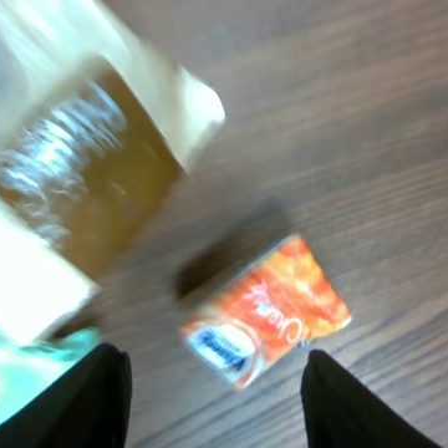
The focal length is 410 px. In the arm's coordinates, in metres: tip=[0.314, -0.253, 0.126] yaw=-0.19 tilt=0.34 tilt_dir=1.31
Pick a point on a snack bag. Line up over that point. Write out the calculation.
Snack bag: at (274, 309)
Where the gripper would land: (205, 260)
Gap right in the image ≈ 0.032 m
Gap up in the image ≈ -0.018 m
Image right, in the arm's axes = (cos(yaw), sin(yaw)) = (cos(-0.19), sin(-0.19)) = (0.982, -0.189)
Image up, in the arm's axes = (-sin(yaw), cos(yaw)) = (0.189, 0.982)
Move = gap right × image right + gap up × image up = 0.032 × (0.982, -0.189) + (-0.018) × (0.189, 0.982) = (0.028, -0.024) m
New position = tip + move = (0.314, -0.253) + (0.028, -0.024) = (0.342, -0.277) m
Length of the move = √(0.028² + (-0.024)²) = 0.037 m
Lined up before the move (within 0.02 m)? 0.037 ≥ 0.02, so no
